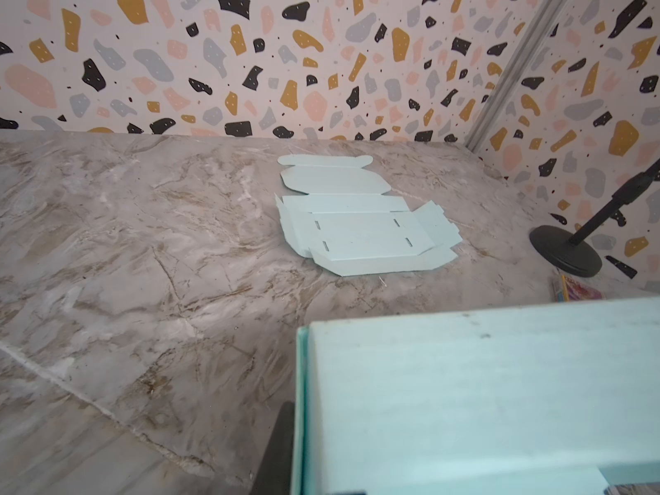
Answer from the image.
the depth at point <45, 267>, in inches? Around 11.0 in
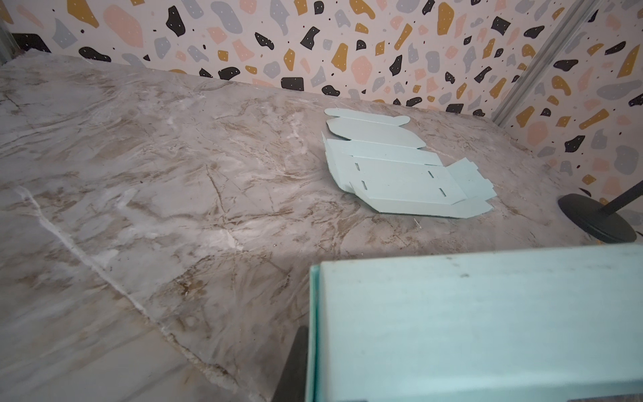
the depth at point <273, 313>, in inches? Around 8.1 in
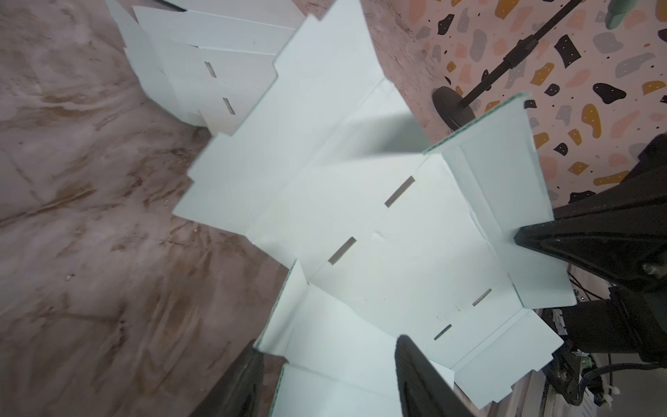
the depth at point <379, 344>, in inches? Around 7.0 in
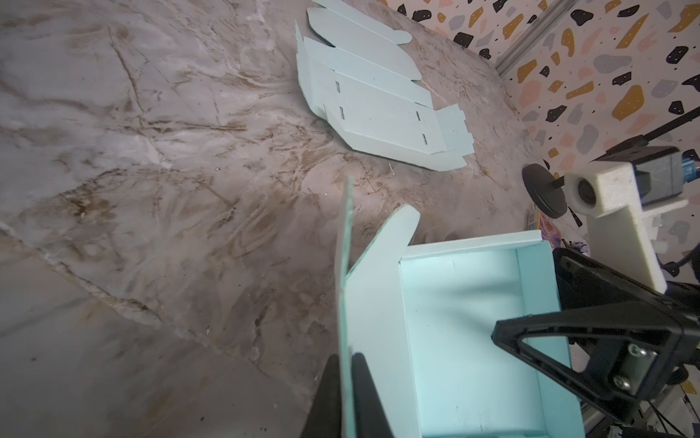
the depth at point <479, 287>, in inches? Around 8.3 in
